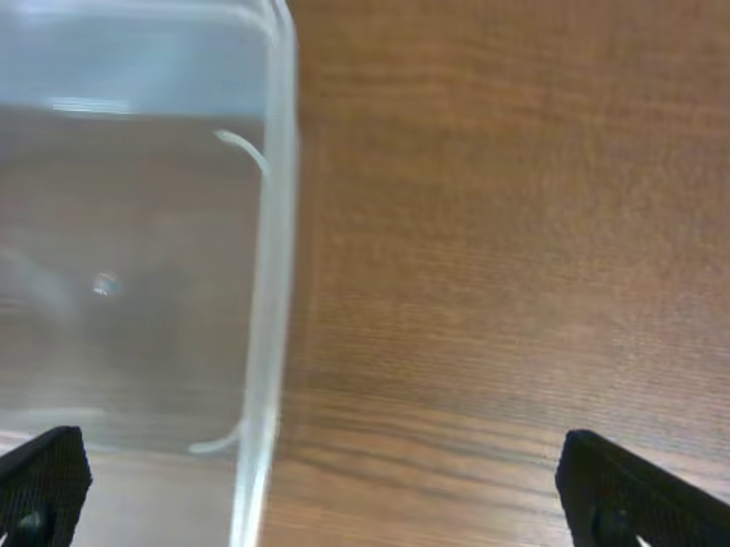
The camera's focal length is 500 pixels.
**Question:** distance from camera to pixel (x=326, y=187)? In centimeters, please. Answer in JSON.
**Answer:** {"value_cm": 22.3}

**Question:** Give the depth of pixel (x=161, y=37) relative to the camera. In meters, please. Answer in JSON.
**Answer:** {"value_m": 0.221}

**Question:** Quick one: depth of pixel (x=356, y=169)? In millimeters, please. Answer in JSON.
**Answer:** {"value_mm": 223}

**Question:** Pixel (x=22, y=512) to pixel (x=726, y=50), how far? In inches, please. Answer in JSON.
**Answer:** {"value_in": 11.4}

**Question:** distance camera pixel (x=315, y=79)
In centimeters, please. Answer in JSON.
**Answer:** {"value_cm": 22.3}

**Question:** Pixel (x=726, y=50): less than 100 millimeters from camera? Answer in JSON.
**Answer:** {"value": false}

